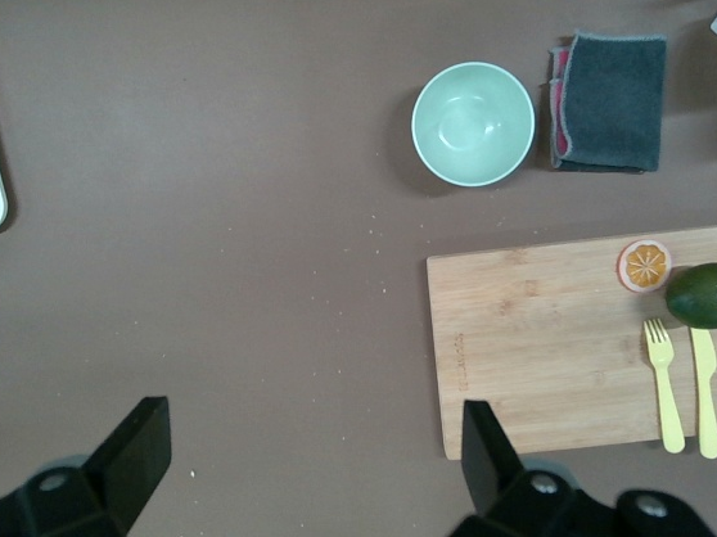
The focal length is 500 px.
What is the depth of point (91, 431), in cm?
59.3
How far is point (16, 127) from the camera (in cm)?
55.2
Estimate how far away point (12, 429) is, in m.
0.59
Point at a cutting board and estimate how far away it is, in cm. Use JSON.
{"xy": [537, 324], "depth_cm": 54.8}
